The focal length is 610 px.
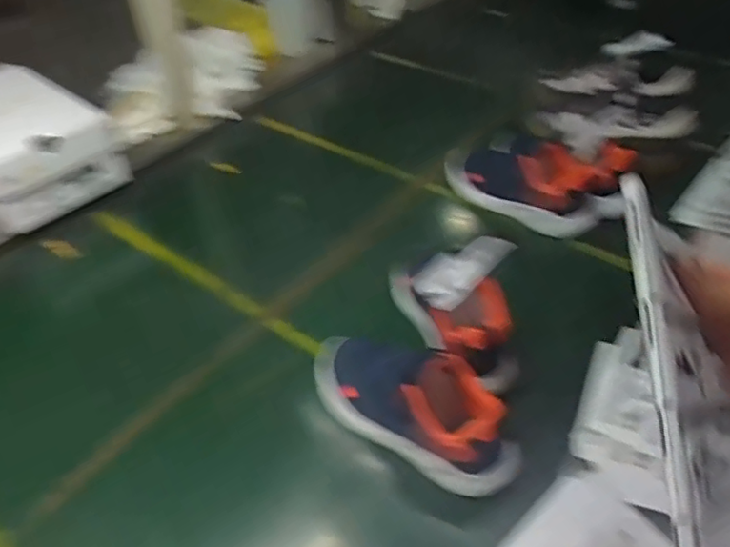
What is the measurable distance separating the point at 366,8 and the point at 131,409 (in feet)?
3.424

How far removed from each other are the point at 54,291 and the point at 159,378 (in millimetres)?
183

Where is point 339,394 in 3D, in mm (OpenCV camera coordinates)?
(-26, 124, 621)

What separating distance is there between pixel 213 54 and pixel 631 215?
3.564 ft

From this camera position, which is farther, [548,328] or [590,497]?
[548,328]

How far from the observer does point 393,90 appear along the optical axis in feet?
3.470

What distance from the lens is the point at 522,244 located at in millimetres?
861

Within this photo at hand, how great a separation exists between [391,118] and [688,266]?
2.620ft

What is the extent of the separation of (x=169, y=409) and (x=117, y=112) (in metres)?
0.578

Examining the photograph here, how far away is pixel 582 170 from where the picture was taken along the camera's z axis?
2.657ft

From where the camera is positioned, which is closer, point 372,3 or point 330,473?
point 330,473

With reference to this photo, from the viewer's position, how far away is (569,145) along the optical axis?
2.737 ft

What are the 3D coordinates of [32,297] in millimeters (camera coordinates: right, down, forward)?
(-443, 32, 809)

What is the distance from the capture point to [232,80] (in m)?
1.146

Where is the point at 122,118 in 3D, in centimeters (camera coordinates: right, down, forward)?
(-43.6, -27.9, 109.0)

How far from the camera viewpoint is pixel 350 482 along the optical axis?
792mm

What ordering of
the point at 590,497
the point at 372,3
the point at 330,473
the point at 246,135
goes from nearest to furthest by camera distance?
the point at 590,497, the point at 330,473, the point at 246,135, the point at 372,3

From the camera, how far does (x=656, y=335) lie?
248 millimetres

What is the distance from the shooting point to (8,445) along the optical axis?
78.1cm

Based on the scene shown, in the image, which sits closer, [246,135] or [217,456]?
[217,456]

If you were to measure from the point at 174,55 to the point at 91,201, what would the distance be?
0.945ft

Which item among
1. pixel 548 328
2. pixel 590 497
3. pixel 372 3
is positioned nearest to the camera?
pixel 590 497

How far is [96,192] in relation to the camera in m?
0.898
